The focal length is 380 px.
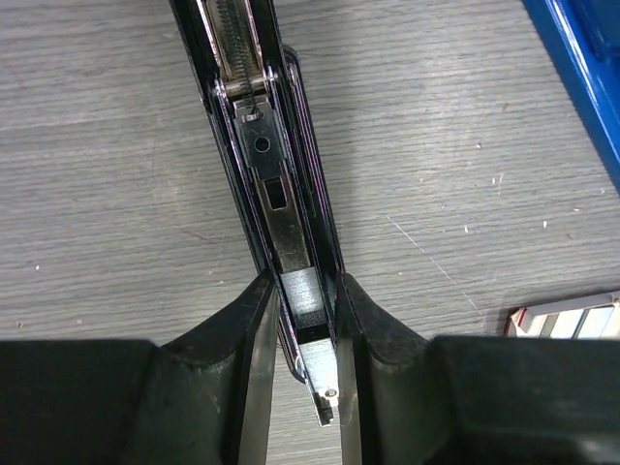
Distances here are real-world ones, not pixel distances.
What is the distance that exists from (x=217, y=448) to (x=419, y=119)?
11.7 centimetres

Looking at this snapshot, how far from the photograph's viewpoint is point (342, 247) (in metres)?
0.157

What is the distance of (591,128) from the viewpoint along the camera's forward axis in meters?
0.139

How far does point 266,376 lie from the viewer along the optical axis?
0.359ft

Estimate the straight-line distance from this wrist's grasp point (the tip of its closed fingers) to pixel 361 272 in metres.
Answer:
0.029

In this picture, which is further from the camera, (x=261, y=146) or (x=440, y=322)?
(x=440, y=322)

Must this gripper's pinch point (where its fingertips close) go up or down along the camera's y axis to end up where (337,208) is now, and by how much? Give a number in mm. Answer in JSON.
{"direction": "up", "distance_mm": 27}

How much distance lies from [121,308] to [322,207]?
10.2cm

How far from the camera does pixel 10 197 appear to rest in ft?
0.442

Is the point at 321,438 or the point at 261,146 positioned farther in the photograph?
the point at 321,438

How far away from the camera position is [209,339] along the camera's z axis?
79mm

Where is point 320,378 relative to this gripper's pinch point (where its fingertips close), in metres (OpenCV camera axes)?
(0.006, 0.041, 0.004)

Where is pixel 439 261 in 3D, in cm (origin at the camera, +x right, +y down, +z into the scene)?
(5.6, 1.2, 16.5)

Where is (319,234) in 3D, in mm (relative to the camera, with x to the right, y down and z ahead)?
(3, 0, 129)

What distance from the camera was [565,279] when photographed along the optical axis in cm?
17.6

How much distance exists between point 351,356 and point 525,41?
11.6 centimetres

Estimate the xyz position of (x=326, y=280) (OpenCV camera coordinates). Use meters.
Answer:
(0.006, 0.017, 0.137)

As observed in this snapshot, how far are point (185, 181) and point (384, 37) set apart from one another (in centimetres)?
8.3

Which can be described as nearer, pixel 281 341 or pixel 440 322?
pixel 281 341

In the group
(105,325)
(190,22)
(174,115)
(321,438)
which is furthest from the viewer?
(321,438)

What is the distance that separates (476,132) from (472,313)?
0.089 m

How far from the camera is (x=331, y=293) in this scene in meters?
0.139

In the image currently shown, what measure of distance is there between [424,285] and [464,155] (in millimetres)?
60

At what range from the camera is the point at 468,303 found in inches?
7.02

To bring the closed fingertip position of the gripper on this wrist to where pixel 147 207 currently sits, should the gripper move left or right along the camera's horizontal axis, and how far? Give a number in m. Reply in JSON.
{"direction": "left", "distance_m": 0.058}

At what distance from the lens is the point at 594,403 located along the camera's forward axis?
0.031 metres

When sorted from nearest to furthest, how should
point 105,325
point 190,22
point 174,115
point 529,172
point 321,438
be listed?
1. point 190,22
2. point 174,115
3. point 529,172
4. point 105,325
5. point 321,438
